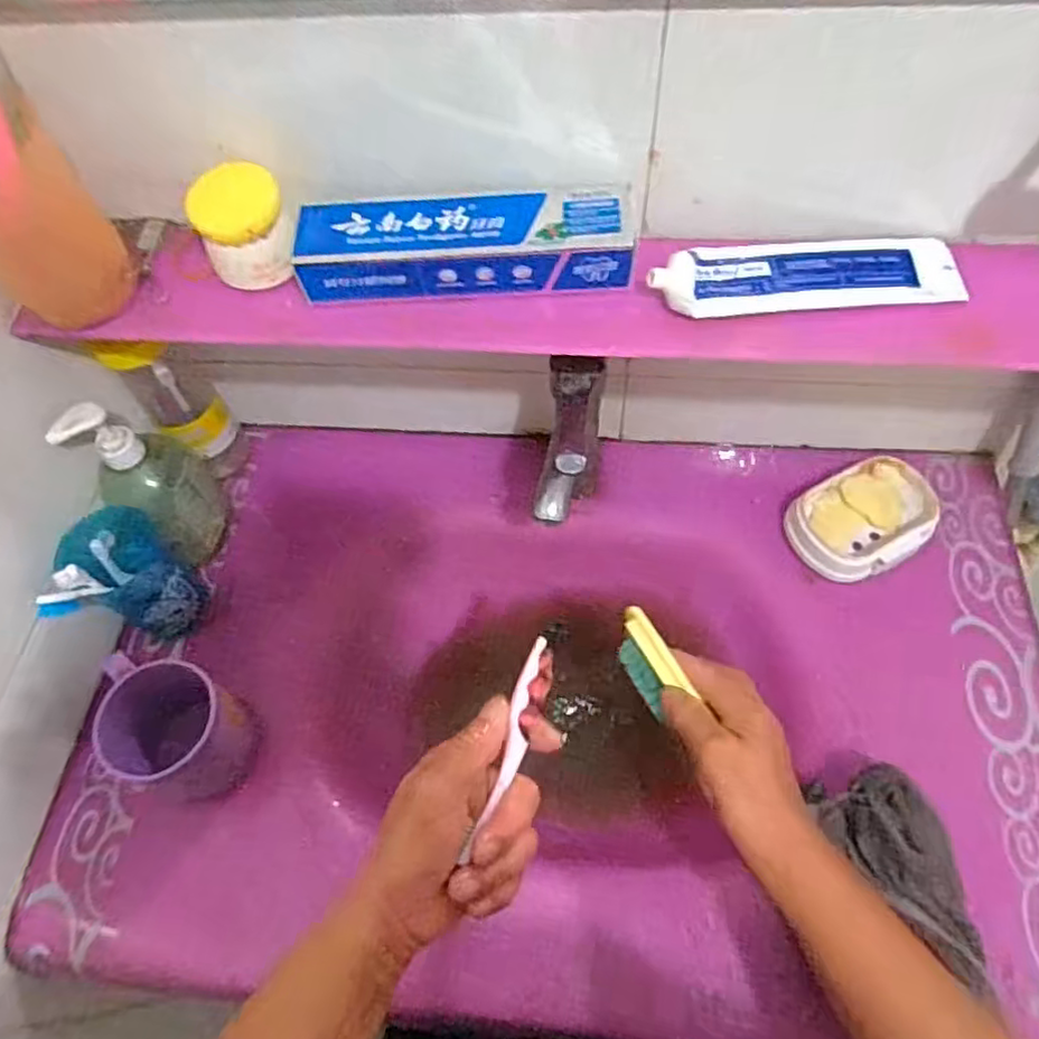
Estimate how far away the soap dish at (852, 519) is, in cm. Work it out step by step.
Opposite edges: (797, 556), (931, 485)
Actual size ≈ 13.8 cm
Apparent size = √((931 − 797)² + (556 − 485)²) = 152 px
Focal length ≈ 690 px
Depth = focal length × actual size ÷ apparent size = 690 × 13.8 ÷ 152 = 62.6 cm
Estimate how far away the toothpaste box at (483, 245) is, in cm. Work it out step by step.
Opposite edges: (291, 253), (634, 238)
Actual size ≈ 22.4 cm
Apparent size = √((634 − 291)² + (253 − 238)²) = 343 px
Depth = focal length × actual size ÷ apparent size = 690 × 22.4 ÷ 343 = 45.1 cm
